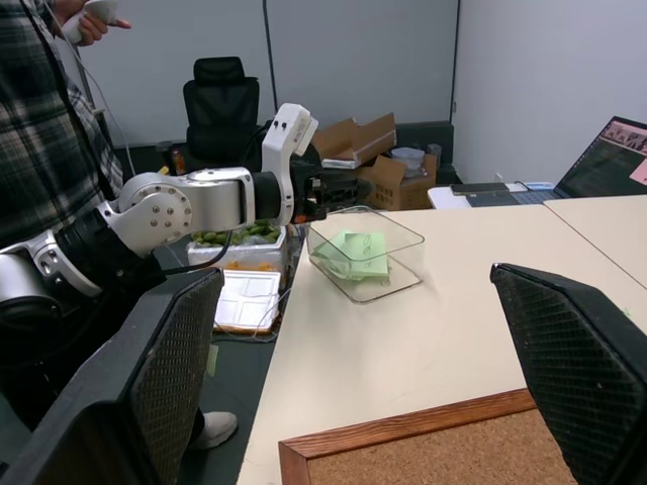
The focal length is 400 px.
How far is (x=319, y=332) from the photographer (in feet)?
1.32

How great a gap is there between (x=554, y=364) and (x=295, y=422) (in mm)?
260

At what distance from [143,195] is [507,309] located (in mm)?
295

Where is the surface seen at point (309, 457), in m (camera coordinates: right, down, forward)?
(-0.007, 0.143, 0.265)

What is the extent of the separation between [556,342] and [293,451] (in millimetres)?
242

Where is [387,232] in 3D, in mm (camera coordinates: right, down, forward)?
(95, -15, 565)

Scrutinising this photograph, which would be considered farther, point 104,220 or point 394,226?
point 394,226

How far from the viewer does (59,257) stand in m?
0.31

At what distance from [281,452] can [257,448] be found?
0.064 feet

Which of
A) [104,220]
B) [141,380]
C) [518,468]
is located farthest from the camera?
[104,220]

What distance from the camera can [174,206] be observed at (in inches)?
12.90

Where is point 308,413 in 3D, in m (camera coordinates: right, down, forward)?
(-0.009, 0.133, 0.309)

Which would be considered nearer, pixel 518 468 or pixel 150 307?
pixel 150 307

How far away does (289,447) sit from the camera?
10.93 inches

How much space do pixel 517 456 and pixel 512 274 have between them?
0.710ft

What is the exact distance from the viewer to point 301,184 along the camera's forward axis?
0.42 metres

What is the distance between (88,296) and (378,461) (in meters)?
0.26

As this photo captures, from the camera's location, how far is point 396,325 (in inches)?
16.00

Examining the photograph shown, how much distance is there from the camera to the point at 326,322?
41.7 cm

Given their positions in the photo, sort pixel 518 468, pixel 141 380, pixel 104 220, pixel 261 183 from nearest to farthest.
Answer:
pixel 141 380, pixel 518 468, pixel 104 220, pixel 261 183

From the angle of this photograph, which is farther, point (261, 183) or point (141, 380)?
point (261, 183)

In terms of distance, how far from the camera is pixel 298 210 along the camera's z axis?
434 millimetres

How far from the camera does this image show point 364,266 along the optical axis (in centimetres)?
49.7
